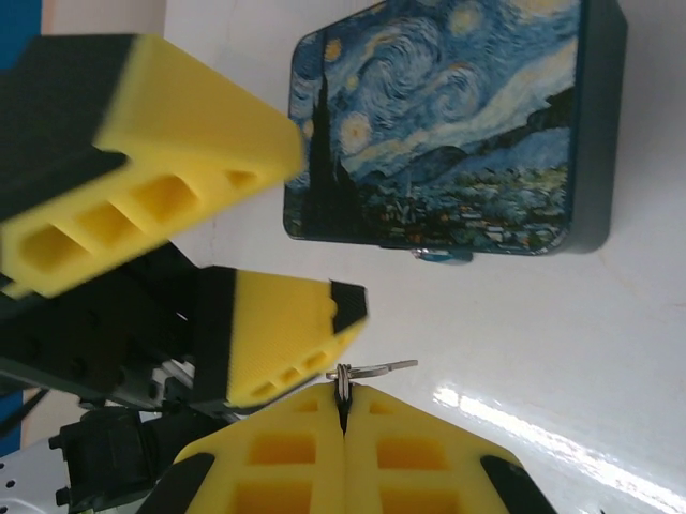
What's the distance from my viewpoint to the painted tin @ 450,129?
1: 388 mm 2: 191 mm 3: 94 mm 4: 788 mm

2

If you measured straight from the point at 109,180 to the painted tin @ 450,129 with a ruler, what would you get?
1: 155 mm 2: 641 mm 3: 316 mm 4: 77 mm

1

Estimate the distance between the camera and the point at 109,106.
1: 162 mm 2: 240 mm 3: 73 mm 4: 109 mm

3

